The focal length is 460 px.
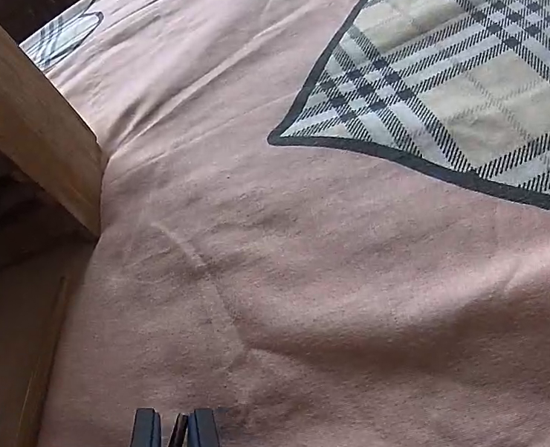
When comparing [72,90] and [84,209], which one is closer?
[84,209]

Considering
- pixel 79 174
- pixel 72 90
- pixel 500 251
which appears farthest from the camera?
pixel 72 90

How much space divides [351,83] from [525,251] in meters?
0.097

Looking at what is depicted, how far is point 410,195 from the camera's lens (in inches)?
5.37

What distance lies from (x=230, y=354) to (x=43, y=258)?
11.1 centimetres

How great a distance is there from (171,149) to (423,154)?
0.355 feet

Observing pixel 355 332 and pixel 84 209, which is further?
pixel 84 209

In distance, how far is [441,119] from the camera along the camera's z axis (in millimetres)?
149

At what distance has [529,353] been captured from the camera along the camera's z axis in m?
0.096

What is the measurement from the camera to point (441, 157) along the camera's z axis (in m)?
0.140

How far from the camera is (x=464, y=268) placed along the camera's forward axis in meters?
0.116

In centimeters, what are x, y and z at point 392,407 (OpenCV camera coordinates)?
(3.0, 4.2, 10.2)

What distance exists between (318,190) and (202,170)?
52 mm

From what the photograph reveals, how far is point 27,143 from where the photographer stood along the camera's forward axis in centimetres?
15.8

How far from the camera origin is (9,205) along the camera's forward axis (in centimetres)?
16.1

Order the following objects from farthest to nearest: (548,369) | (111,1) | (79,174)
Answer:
1. (111,1)
2. (79,174)
3. (548,369)

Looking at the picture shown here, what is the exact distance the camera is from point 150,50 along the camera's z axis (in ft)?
0.894

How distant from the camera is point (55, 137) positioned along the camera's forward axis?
0.179 m

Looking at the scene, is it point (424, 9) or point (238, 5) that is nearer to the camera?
point (424, 9)

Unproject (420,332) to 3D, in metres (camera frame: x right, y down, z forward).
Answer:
(0.038, 0.026, 0.110)

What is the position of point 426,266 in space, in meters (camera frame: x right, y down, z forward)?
(0.042, 0.010, 0.121)

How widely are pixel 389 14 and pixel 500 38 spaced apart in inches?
2.19
